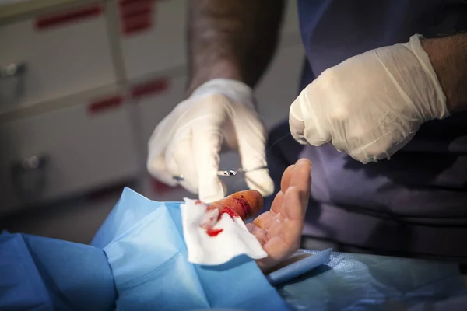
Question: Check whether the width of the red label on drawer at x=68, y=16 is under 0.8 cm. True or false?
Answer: false

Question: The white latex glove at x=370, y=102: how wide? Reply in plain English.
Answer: My estimate is 10.4 cm.

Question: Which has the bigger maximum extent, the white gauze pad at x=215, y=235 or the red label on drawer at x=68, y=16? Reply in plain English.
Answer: I'd go with the red label on drawer.

